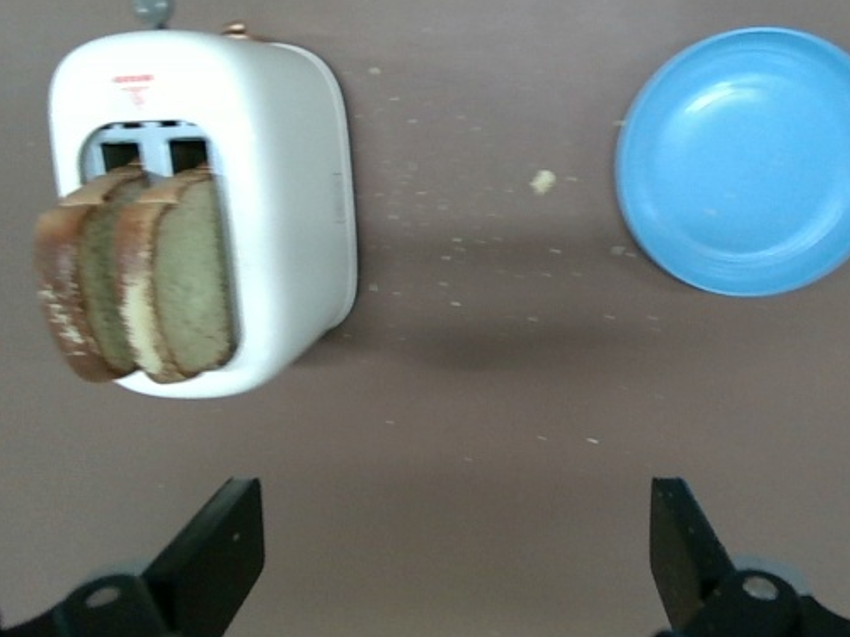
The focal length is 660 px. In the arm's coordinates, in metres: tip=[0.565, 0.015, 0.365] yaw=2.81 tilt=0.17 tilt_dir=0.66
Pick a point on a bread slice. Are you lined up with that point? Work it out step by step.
Bread slice: at (73, 231)
Going straight down, the gripper lands at: (530, 214)
Gap right in the picture: about -0.214 m
Gap up in the picture: about 0.034 m, after correcting for the viewing angle (in raw pixels, the point is below the landing spot)
Picture right, in the arm's axes = (cos(yaw), sin(yaw)) = (cos(2.81), sin(2.81)) = (-0.946, 0.326)
Picture up, in the arm's axes = (-sin(yaw), cos(yaw)) = (-0.326, -0.946)
Move = gap right * picture right + gap up * picture up = -0.214 * (-0.946, 0.326) + 0.034 * (-0.326, -0.946) = (0.191, -0.102) m
New position = tip + move = (0.565, 0.015) + (0.191, -0.102) = (0.756, -0.087) m
Length of the move = sqrt(0.191^2 + (-0.102)^2) = 0.217 m
Lined up (within 0.02 m)? 0.217 >= 0.02, so no
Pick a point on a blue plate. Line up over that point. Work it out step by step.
Blue plate: at (757, 150)
Going straight down, the gripper lands at: (530, 214)
Gap right in the picture: about 0.173 m
Gap up in the picture: about 0.049 m
Picture right, in the arm's axes = (cos(yaw), sin(yaw)) = (cos(2.81), sin(2.81)) = (-0.946, 0.326)
Picture up, in the arm's axes = (-sin(yaw), cos(yaw)) = (-0.326, -0.946)
Move = gap right * picture right + gap up * picture up = 0.173 * (-0.946, 0.326) + 0.049 * (-0.326, -0.946) = (-0.180, 0.010) m
New position = tip + move = (0.565, 0.015) + (-0.180, 0.010) = (0.385, 0.025) m
Length of the move = sqrt((-0.180)^2 + 0.010^2) = 0.180 m
Already lined up (within 0.02 m)? 0.180 >= 0.02, so no
